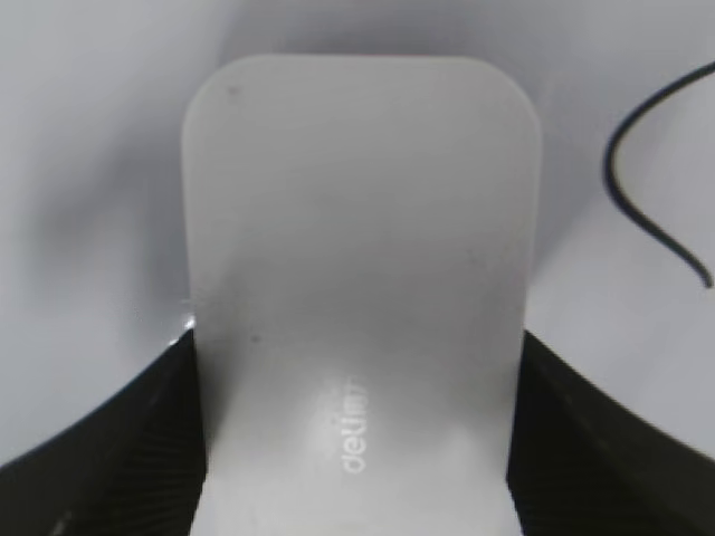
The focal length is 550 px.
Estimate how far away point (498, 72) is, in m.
0.090
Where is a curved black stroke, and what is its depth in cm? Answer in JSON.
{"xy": [611, 168], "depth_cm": 14.0}
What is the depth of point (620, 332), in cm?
15.7
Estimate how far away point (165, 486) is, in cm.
8.8
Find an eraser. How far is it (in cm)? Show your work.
Location: (358, 257)
Edges: (191, 295), (525, 295)
Apparent span = 525 - 191 = 334 px
Actual span ~ 6.0 cm
Depth = focal length * actual span / apparent span = 550 * 6.0 / 334 = 9.9 cm
